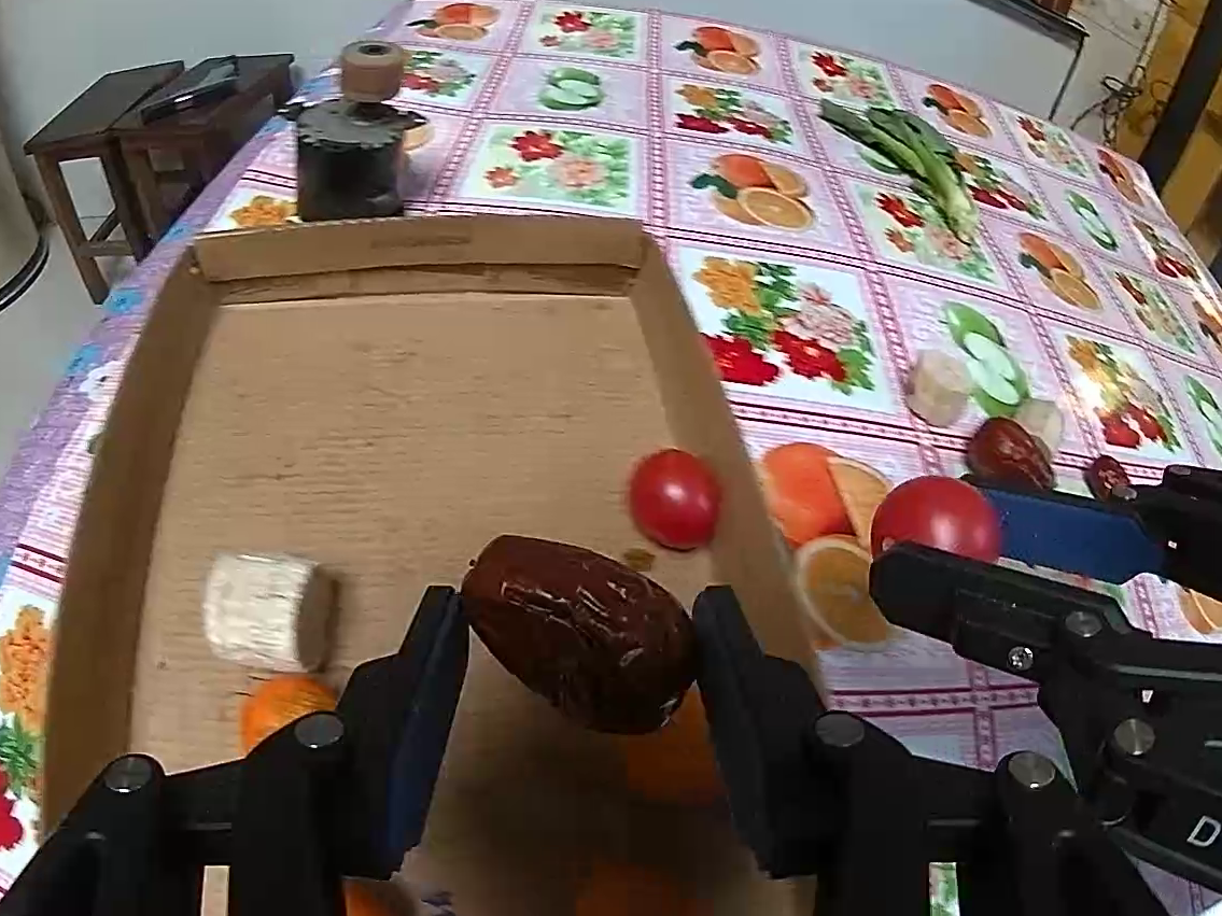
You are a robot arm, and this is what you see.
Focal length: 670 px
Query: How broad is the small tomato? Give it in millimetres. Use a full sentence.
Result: Edge to edge, the small tomato spans 31 mm.
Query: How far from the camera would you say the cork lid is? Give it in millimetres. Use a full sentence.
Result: From the viewpoint of this photo, the cork lid is 265 mm away.
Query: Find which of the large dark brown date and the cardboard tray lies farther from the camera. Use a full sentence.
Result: Given the large dark brown date and the cardboard tray, the farther one from the lens is the cardboard tray.
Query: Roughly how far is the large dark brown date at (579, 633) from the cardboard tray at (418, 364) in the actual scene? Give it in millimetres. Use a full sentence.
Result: The segment joining the large dark brown date and the cardboard tray has a length of 176 mm.
